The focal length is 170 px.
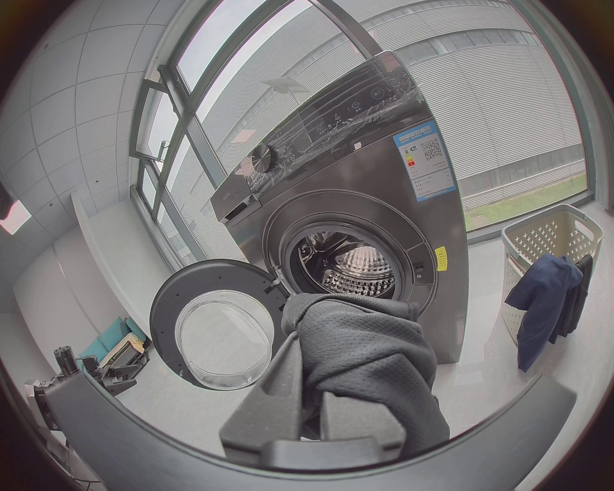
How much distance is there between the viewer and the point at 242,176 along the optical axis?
0.367 m

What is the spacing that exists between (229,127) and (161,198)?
197.3cm

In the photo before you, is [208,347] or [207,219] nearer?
[208,347]

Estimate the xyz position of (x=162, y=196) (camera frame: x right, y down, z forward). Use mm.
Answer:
(-2334, -787, 2088)

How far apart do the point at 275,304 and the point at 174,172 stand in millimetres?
2410

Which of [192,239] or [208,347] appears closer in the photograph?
[208,347]

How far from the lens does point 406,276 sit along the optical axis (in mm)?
321

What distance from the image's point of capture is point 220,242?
80.38 inches

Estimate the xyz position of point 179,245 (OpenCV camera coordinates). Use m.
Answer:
(-2.550, 0.017, 2.794)

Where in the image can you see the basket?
(549, 236)

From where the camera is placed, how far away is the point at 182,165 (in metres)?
1.578

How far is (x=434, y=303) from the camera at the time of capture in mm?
309

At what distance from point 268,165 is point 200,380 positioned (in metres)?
0.551

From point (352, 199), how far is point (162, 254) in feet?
13.539

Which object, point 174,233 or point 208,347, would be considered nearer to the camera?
point 208,347

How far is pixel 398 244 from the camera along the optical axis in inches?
11.71

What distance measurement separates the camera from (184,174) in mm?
1651

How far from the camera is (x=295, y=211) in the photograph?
0.362 meters
